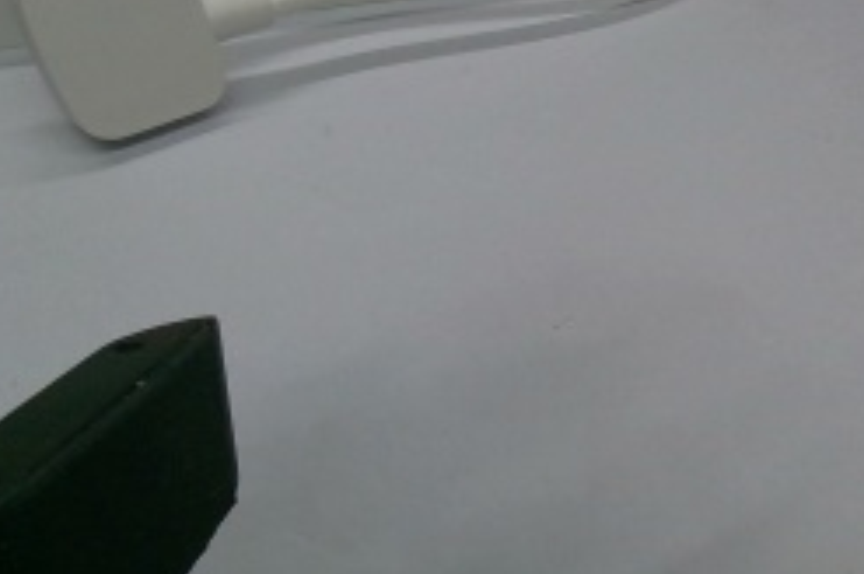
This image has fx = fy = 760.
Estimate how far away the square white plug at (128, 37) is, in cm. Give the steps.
Actual size ≈ 3.5 cm
Opposite edges: (44, 66), (204, 13)
Apparent size = √((204 - 44)² + (66 - 13)²) = 169 px
Distance = focal length × actual size / apparent size = 760 × 3.5 / 169 = 15.7 cm
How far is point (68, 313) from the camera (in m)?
0.152
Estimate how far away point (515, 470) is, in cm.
14.9
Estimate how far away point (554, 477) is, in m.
0.149
